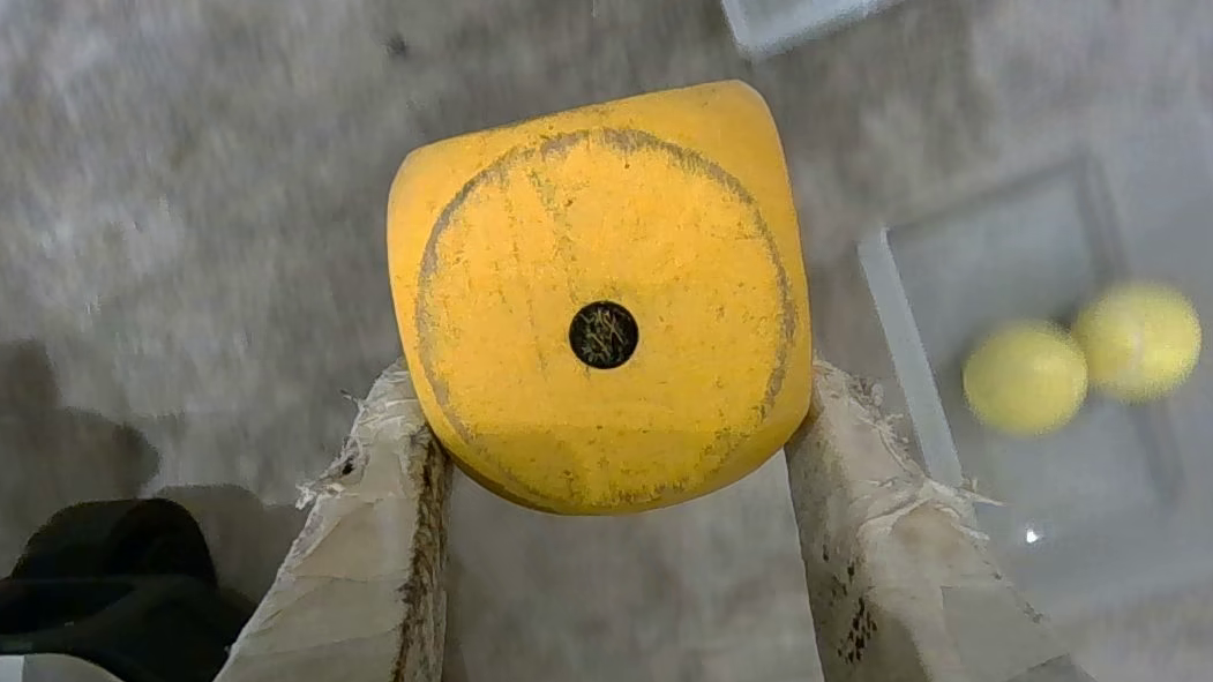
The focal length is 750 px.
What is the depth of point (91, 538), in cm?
46.7
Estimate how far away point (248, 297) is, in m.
0.519
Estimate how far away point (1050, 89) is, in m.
0.464
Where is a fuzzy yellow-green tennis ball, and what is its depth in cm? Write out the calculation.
Location: (1023, 367)
Edges: (1025, 321), (1025, 435)
Apparent size = 435 - 321 = 114 px
True size ≈ 7.0 cm
Depth = focal length × true size / apparent size = 750 × 7.0 / 114 = 46.1 cm
